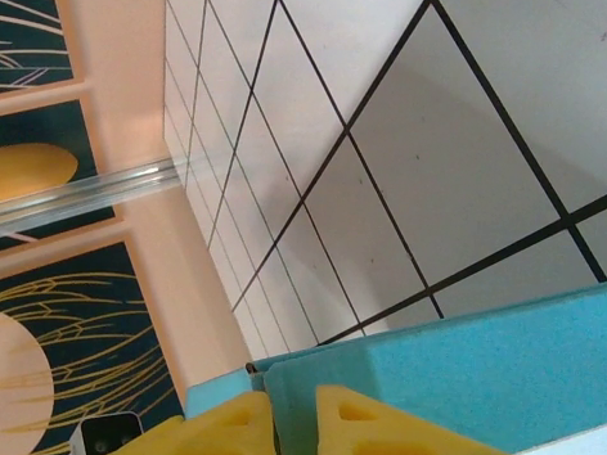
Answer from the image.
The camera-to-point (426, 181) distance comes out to 0.239 meters.
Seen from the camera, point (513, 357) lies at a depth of 0.107 meters.
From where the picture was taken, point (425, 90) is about 0.220 meters away.
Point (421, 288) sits 0.272 meters from the camera.
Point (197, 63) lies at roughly 0.514 meters from the camera.
